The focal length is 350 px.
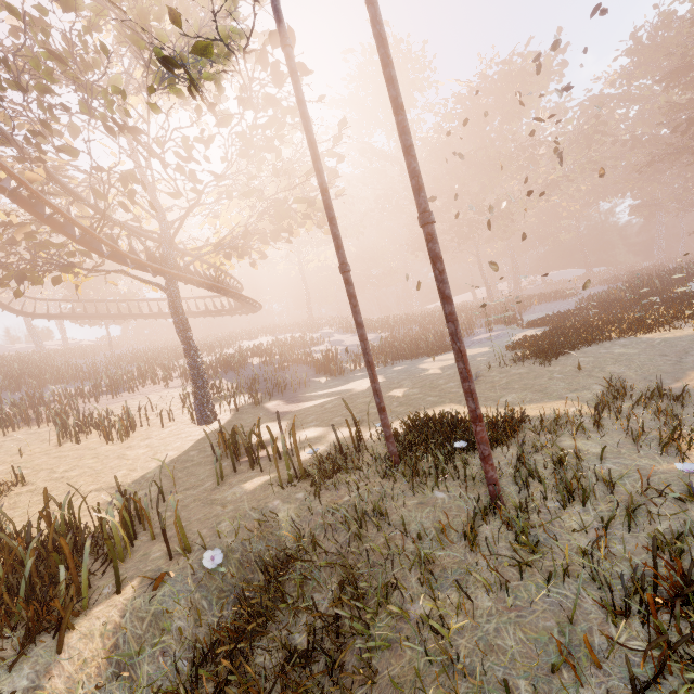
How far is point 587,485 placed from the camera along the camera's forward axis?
456 cm

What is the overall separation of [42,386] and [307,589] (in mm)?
31375

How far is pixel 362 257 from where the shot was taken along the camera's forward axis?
54.5m

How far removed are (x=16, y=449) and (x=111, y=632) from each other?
47.7ft

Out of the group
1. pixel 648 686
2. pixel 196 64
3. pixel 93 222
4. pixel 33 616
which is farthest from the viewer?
pixel 196 64

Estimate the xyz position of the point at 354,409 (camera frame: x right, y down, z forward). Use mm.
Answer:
(251, 2219, 12352)

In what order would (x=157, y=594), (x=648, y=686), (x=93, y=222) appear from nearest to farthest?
1. (x=648, y=686)
2. (x=157, y=594)
3. (x=93, y=222)

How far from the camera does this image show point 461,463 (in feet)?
19.0

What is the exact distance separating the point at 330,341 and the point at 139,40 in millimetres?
25041

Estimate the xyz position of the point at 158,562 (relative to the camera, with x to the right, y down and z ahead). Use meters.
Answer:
(-2.93, 3.35, 5.40)

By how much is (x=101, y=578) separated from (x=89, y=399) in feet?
60.7

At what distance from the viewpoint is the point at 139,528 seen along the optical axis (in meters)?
6.92

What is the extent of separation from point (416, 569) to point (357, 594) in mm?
771

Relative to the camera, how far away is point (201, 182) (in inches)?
500

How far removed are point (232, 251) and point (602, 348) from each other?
19044mm

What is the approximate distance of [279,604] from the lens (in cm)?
452

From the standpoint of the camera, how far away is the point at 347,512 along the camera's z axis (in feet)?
16.9

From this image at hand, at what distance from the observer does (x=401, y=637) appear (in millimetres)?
3211

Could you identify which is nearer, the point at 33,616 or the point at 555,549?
the point at 555,549

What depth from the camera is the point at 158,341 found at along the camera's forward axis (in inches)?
2207

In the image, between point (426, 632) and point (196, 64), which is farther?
point (196, 64)

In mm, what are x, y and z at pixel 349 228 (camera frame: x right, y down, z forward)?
(376, -16478, 48156)

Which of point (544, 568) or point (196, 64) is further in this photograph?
point (196, 64)
